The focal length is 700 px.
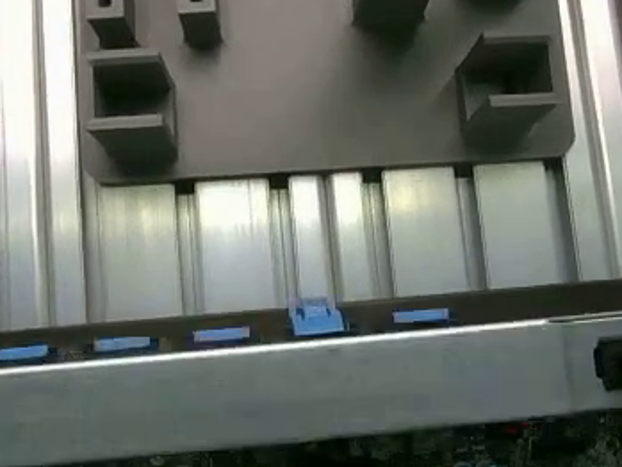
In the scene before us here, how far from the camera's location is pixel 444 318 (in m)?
0.144

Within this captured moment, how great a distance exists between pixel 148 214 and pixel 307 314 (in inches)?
6.11

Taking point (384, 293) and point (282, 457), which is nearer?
point (282, 457)

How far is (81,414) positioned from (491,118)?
212 millimetres

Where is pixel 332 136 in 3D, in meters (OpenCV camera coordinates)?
(0.009, -0.041, 0.300)

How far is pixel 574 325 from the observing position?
4.90 inches

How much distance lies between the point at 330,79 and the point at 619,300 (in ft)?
0.488

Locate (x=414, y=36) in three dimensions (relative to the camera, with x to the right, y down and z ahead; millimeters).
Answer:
(45, -86, 311)

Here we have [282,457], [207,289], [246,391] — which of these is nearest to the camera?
[246,391]

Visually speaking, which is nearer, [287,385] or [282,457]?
[287,385]

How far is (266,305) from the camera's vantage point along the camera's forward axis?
289 millimetres

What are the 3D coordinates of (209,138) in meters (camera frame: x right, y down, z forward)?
(-0.043, -0.040, 0.297)

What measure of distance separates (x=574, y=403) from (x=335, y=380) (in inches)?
1.65

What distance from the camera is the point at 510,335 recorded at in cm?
12.3

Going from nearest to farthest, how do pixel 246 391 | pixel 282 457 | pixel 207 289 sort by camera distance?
pixel 246 391 → pixel 282 457 → pixel 207 289

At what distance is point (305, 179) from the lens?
0.301 m

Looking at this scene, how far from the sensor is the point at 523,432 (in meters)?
0.266

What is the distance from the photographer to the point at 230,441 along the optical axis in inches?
4.62

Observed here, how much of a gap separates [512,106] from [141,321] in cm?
16.5

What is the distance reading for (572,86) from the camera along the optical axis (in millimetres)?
315

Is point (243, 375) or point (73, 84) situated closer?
point (243, 375)

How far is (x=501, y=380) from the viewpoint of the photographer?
4.78 inches

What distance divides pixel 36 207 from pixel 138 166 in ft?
0.152
